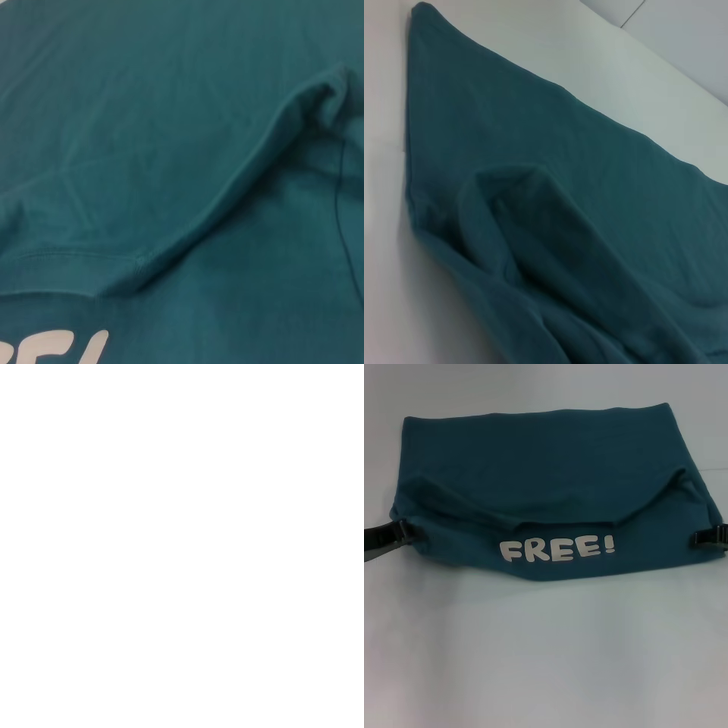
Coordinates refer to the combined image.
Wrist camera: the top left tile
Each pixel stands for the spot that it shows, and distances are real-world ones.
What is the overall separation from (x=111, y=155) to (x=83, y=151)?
2.5 centimetres

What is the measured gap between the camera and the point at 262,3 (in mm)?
378

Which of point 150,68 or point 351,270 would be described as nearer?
point 351,270

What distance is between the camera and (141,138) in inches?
13.89

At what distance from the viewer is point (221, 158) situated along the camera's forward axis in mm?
311

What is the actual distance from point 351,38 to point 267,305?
0.581 feet

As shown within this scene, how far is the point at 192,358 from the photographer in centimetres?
24.8

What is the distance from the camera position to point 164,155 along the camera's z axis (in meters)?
0.333

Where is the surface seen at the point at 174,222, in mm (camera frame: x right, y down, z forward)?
(-5, 23, 299)

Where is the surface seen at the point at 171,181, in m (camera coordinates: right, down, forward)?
(-0.007, 0.000, 0.318)

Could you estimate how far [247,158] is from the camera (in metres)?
0.290

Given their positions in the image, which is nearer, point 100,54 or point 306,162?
point 306,162

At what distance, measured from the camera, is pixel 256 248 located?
0.265 metres

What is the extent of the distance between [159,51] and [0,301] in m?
0.206

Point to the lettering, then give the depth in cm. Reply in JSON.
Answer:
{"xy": [27, 360], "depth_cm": 29.0}

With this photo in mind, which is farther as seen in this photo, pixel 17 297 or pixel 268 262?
pixel 17 297

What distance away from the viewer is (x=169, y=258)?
0.931 feet

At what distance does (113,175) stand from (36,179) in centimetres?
6.4
